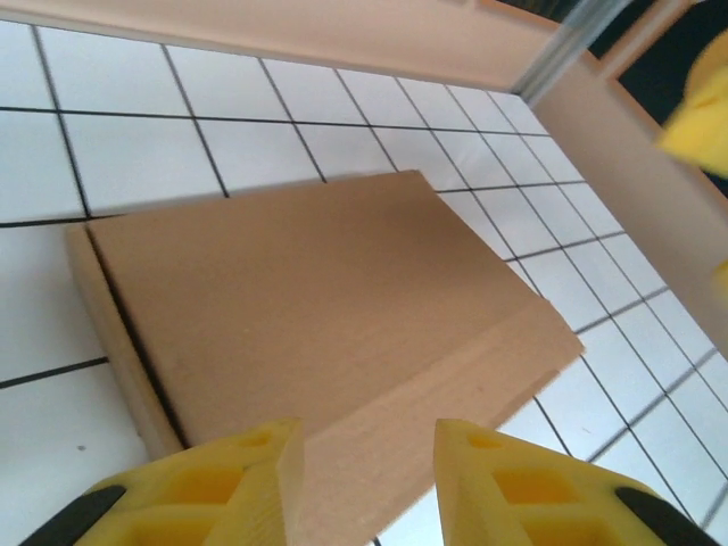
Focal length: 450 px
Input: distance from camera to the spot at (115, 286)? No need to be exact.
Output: Estimated at 0.24 metres.
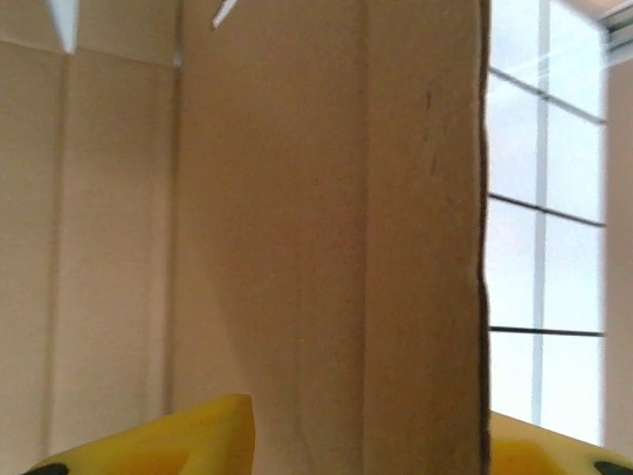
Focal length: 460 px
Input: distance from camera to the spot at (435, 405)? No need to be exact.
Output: Estimated at 0.06 metres.
